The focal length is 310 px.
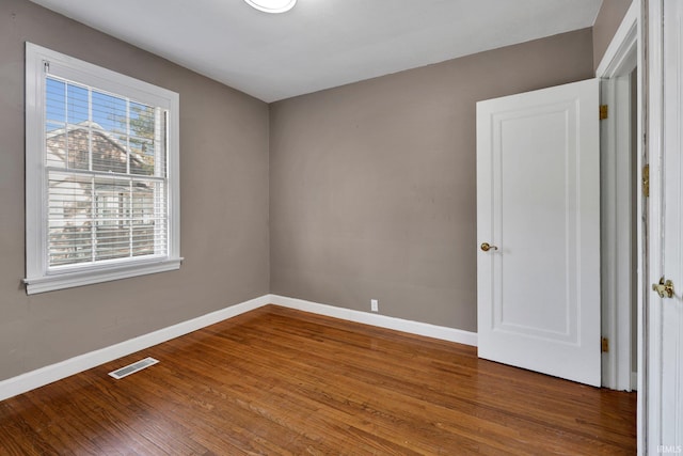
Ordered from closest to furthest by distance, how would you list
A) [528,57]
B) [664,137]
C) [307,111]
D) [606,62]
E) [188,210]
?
[664,137] → [606,62] → [528,57] → [188,210] → [307,111]

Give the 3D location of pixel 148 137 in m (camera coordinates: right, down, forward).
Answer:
(-1.80, -0.85, 2.93)

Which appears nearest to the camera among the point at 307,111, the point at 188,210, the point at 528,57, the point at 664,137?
the point at 664,137

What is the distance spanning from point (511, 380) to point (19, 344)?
3.50m

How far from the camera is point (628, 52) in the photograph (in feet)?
6.01

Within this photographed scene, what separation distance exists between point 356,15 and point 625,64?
1813 mm

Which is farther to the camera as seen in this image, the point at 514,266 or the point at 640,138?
the point at 514,266

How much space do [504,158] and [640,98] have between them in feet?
3.71

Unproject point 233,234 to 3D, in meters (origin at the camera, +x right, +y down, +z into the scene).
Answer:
(-1.30, 0.08, 3.77)

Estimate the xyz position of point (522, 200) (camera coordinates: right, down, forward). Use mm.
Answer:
(1424, -218, 2469)

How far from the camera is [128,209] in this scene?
2.79 metres

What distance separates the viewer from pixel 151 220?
2.98m

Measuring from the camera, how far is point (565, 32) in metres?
2.52

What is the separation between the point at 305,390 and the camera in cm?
222

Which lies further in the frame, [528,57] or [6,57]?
[528,57]

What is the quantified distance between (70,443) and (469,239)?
10.2 feet

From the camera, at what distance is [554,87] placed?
93.8 inches

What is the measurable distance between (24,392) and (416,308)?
124 inches

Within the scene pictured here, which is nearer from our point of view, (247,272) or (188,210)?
(188,210)

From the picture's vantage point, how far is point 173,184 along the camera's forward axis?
10.2ft

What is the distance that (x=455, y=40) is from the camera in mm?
2658

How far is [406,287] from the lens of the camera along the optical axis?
3.29 meters

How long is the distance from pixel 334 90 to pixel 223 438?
11.3 feet
